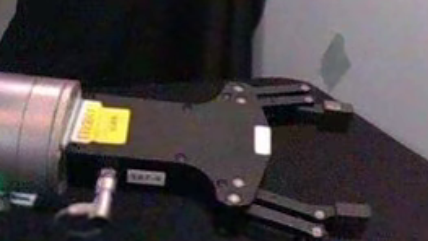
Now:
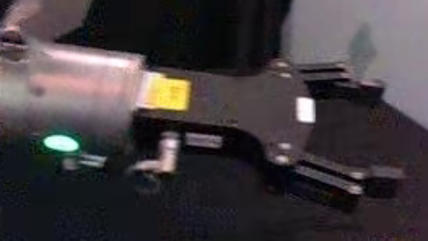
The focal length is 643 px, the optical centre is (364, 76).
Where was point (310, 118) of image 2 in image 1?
[266, 149]
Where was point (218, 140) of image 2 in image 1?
[162, 177]
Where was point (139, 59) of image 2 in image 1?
[71, 86]
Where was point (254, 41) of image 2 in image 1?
[223, 54]
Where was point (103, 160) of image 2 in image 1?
[34, 199]
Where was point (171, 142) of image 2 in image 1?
[108, 181]
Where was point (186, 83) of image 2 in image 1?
[126, 113]
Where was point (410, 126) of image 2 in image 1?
[387, 141]
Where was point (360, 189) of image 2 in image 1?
[322, 230]
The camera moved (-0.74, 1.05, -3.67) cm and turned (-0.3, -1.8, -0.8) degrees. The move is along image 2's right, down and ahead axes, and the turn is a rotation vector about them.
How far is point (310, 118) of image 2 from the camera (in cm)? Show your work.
Same point in image 1: (266, 149)
Lens distortion: small
Without the rotation = (266, 149) rotated by (0.3, 1.8, 0.8) degrees = (286, 144)
Parallax in y = 144 - 118 = 26 px
Pixels from centre = 144 - 76 = 68 px
Depth = (focal length * move down - pixels from centre * move ahead) / parallax = (643 * 1.05 - 68 * (-3.67)) / 26 = (675.15 - (-249.56)) / 26 = 924.71 / 26 = 35.6 cm
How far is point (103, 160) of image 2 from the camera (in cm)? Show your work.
Same point in image 1: (34, 199)
Lens distortion: small
Without the rotation = (34, 199) rotated by (0.3, 1.8, 0.8) degrees = (58, 189)
Parallax in x = 58 - 103 = -45 px
Pixels from centre = 58 - 364 = -306 px
Depth = (focal length * move right - pixels from centre * move ahead) / parallax = (643 * (-0.74) - (-306) * (-3.67)) / (-45) = (-475.82 - 1123.02) / (-45) = -1598.84 / (-45) = 35.5 cm
